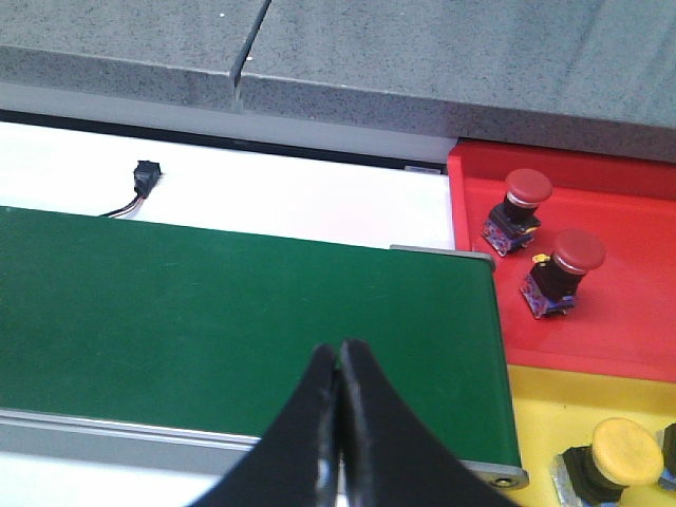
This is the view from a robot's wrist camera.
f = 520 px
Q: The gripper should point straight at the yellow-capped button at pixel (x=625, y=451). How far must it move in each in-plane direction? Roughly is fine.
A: 0.16 meters to the right and 0.14 meters down in the tool frame.
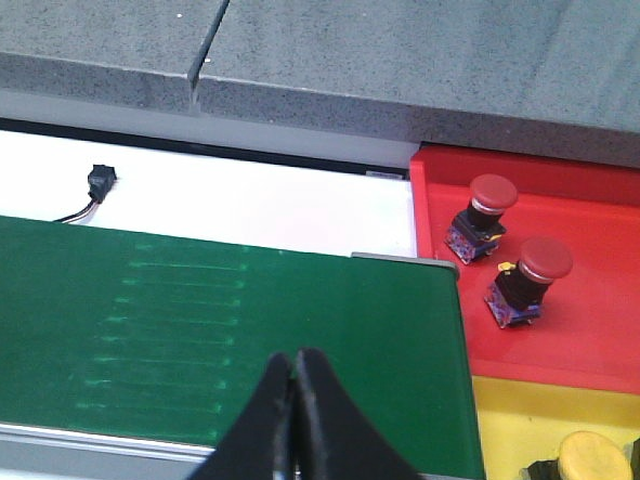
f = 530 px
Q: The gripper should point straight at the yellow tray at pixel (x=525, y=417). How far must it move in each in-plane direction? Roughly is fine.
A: 0.17 meters to the right and 0.18 meters down in the tool frame.
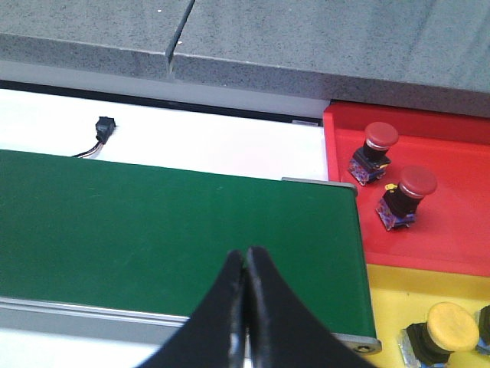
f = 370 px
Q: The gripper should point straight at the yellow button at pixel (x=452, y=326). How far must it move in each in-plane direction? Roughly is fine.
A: 0.16 meters to the right and 0.14 meters down in the tool frame.
